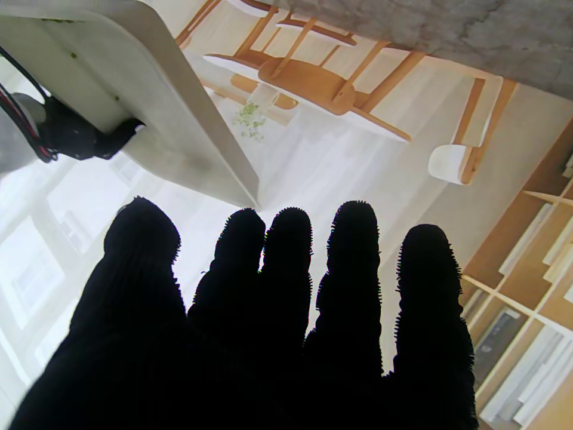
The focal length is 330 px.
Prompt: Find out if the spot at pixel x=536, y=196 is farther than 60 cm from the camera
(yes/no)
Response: No.

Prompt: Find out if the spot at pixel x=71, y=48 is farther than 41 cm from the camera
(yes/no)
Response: No.

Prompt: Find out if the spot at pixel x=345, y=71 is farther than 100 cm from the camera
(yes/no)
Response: No.

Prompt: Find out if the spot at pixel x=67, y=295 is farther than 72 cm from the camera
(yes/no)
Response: No.

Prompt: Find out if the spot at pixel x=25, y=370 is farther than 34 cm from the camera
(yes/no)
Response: Yes.

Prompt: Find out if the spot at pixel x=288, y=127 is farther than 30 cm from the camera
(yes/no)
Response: Yes.

